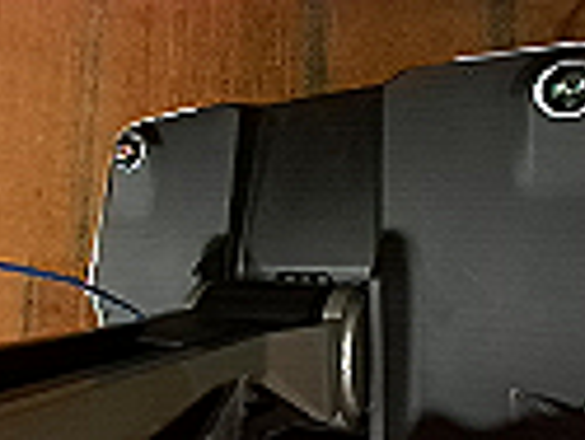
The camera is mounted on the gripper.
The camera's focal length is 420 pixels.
Is the point at (95, 175) less than 50 centimetres from the camera? (yes/no) Answer: No.
Who's farther from the camera here, the point at (582, 152) or the point at (67, 110)? Answer: The point at (67, 110).
What is the distance between the camera and the point at (166, 180)? Answer: 57.3 centimetres.
distance camera the point at (559, 250) Answer: 35.8 centimetres.
Would the point at (105, 259) be more than 30 centimetres from the camera in this shot? (yes/no) Answer: Yes.
camera to the point at (573, 35) distance pls Answer: 62.6 centimetres.
